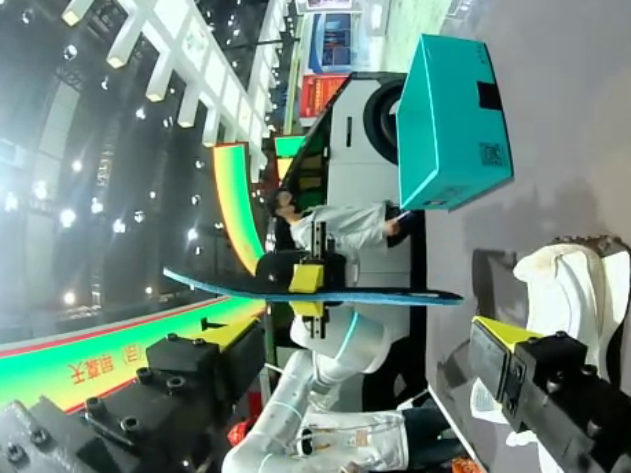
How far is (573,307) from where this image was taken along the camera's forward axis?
0.169 metres

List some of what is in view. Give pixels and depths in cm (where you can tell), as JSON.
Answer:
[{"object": "shoe", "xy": [572, 294], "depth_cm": 17.2}, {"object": "insole", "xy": [333, 297]}]

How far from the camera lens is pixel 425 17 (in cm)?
277.3

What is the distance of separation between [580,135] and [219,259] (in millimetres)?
7739

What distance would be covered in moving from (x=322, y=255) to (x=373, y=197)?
2492 millimetres

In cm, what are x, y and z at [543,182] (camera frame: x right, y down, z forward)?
(31.5, -7.4, 31.0)

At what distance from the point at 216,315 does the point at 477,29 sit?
299.75 inches

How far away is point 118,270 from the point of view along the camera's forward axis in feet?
16.225

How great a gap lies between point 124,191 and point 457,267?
6.217 metres

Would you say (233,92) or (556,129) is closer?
(556,129)

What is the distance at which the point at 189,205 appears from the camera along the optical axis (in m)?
6.820

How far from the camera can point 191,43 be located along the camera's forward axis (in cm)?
559.6

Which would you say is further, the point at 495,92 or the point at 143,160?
the point at 143,160

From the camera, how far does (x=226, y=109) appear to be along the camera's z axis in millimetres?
7222

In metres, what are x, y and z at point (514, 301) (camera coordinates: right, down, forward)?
(0.327, 0.117, 0.397)

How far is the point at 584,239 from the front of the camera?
226mm

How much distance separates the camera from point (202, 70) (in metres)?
6.192

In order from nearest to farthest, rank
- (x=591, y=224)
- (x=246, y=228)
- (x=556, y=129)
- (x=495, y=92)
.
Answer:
(x=591, y=224), (x=556, y=129), (x=495, y=92), (x=246, y=228)
